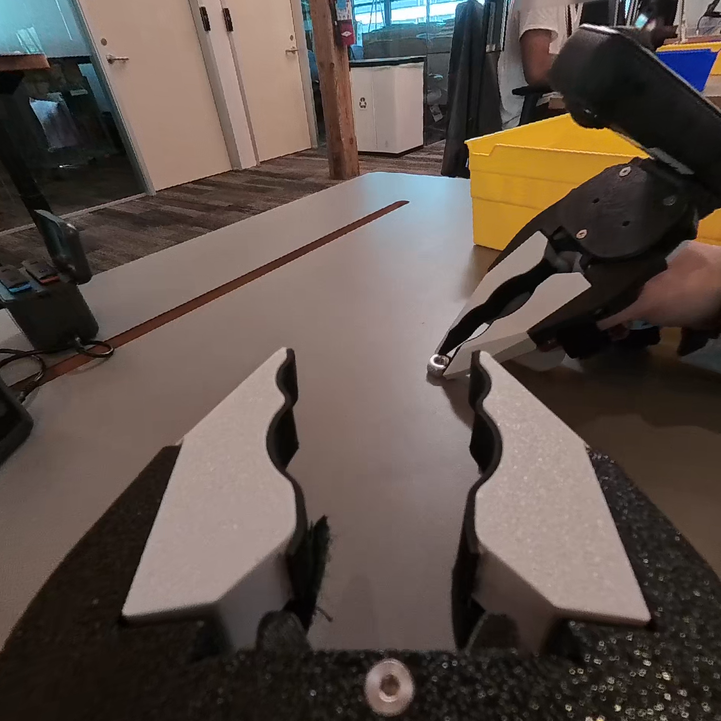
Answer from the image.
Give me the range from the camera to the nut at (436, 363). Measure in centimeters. Roughly 29.3 centimeters.
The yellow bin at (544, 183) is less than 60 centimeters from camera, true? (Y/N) Y.
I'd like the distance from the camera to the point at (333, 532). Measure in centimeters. Roughly 19.4 centimeters.
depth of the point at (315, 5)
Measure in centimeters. Roughly 321.6 centimeters.
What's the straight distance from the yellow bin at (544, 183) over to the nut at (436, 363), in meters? Roughly 0.219 meters.
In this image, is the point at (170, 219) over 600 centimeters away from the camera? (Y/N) N.
